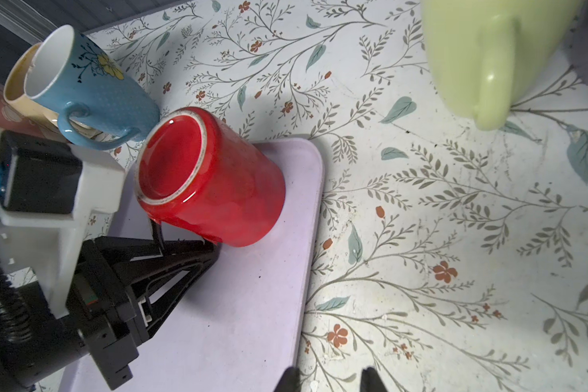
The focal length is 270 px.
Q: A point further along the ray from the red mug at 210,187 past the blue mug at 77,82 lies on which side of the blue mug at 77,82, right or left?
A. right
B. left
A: B
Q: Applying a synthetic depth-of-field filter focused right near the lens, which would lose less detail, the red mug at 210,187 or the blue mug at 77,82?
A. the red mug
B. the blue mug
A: A
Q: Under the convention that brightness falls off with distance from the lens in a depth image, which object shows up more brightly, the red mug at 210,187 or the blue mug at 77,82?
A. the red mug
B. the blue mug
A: A
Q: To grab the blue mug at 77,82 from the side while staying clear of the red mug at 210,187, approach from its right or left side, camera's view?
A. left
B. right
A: A
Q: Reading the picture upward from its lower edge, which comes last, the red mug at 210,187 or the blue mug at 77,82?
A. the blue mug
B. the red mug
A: A
